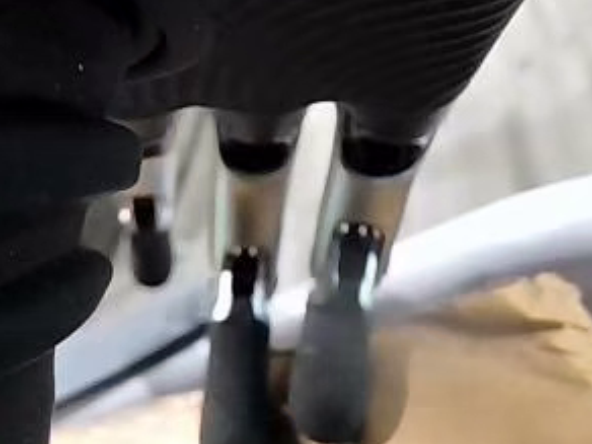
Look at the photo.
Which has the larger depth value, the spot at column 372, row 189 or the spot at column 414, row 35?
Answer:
the spot at column 372, row 189
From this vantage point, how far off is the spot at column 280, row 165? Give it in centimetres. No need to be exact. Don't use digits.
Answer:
twelve centimetres
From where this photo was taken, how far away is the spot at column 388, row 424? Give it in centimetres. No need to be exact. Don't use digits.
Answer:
thirteen centimetres
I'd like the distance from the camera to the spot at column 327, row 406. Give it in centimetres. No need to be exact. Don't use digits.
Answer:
eleven centimetres
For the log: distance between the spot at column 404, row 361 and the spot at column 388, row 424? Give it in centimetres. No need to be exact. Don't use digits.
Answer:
two centimetres
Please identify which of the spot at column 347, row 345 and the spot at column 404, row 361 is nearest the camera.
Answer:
the spot at column 347, row 345
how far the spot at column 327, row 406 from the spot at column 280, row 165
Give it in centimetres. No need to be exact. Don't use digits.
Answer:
five centimetres
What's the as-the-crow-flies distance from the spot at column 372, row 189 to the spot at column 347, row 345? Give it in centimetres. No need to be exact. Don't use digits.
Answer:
three centimetres
